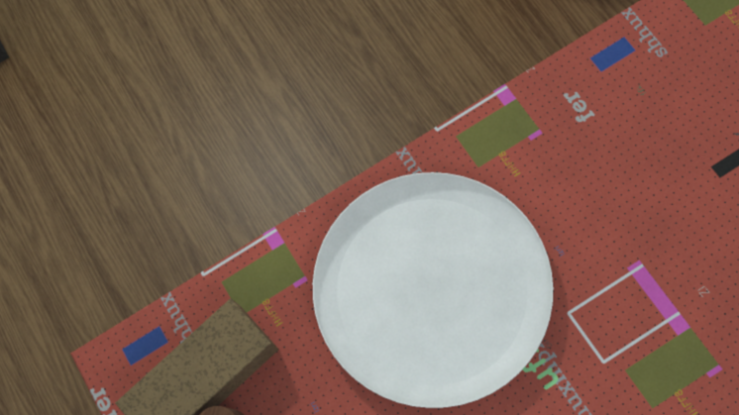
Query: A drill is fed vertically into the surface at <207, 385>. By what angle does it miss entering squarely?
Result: 0 degrees
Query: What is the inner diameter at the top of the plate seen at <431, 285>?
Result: 23.1 cm
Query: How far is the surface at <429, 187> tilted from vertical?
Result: 58 degrees
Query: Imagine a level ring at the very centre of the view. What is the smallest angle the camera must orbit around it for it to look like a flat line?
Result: 73 degrees
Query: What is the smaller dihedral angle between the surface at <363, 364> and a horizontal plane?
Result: 27 degrees
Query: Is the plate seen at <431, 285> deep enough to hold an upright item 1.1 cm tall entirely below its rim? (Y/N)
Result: Y
